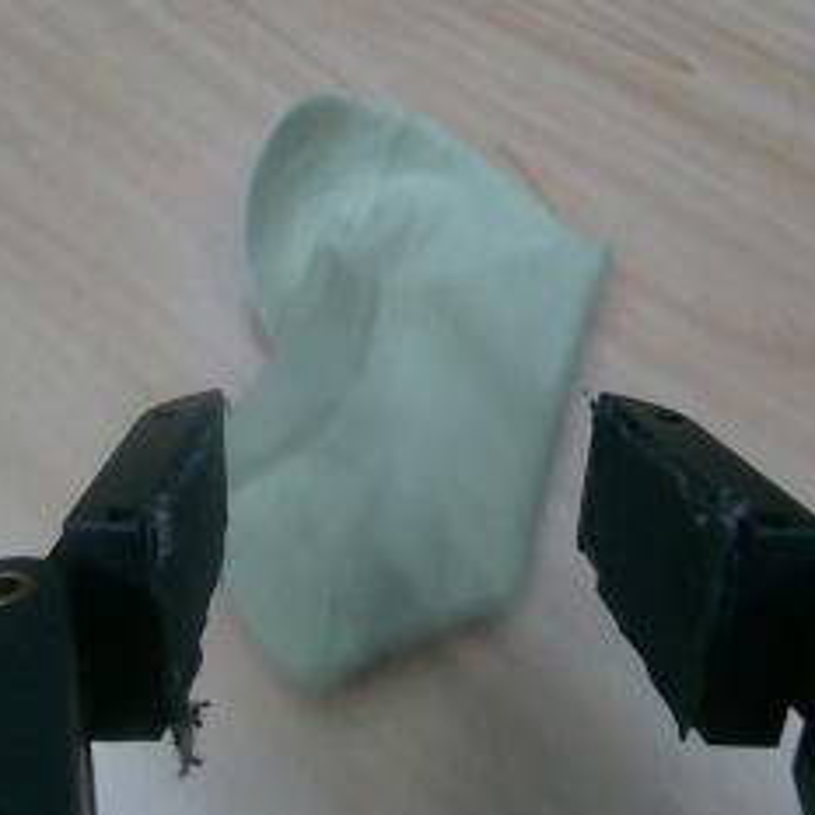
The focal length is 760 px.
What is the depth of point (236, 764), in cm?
15.0
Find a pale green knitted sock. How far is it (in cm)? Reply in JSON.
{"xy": [421, 278], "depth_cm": 19.2}
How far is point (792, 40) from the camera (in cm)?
22.0
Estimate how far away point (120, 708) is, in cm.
7.7
